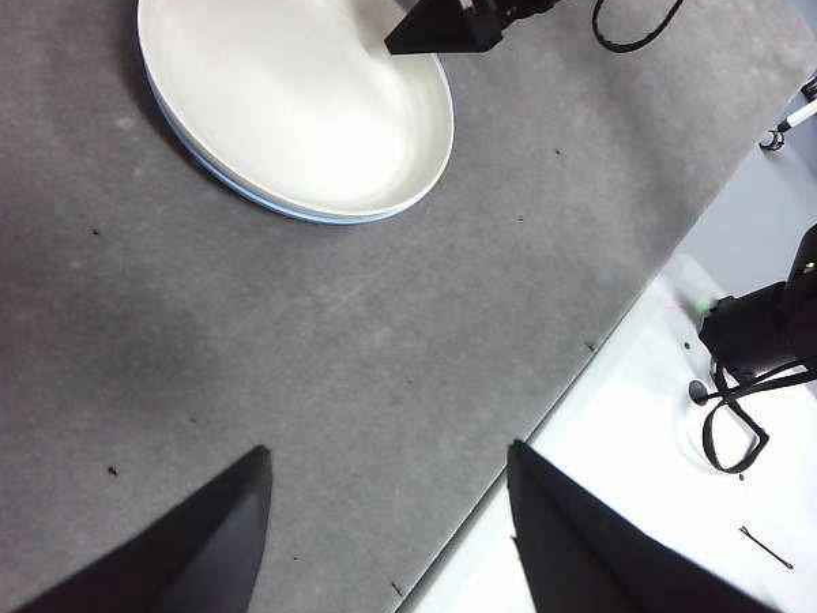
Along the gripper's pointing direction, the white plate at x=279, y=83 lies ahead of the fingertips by 12.6 in.
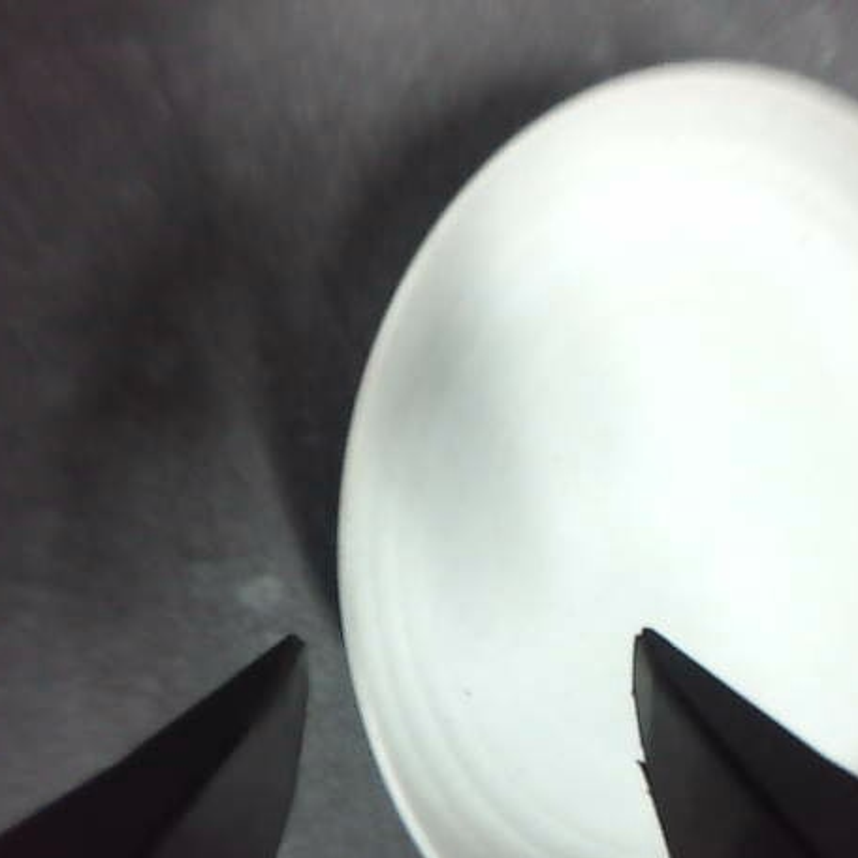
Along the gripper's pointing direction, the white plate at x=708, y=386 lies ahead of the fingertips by 4.2 in.
